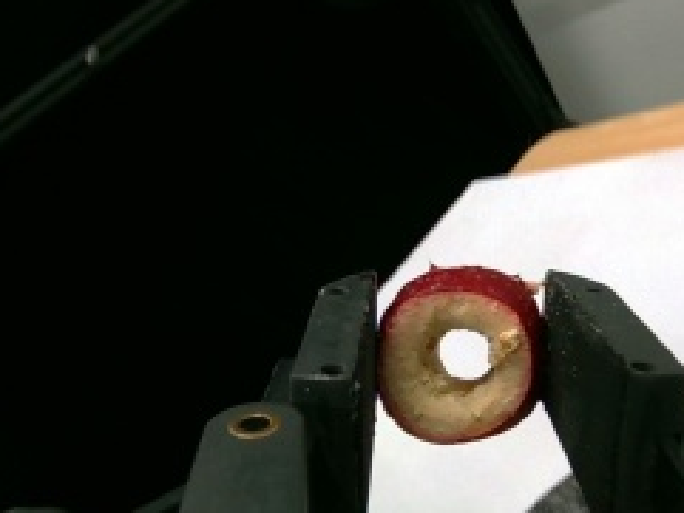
(1) what is distance of the point at [676, 474] to the camera
(Unit: meters)
Solution: 0.06 m
(2) How far does the point at [583, 97] lie from the point of view of this shot? (Unit: meters)
Solution: 1.72 m
(3) Say the depth of the point at [543, 120]. (Unit: meters)
Solution: 1.53 m
(4) Which is the more distant of the point at [305, 378] and the point at [492, 41]?
Solution: The point at [492, 41]
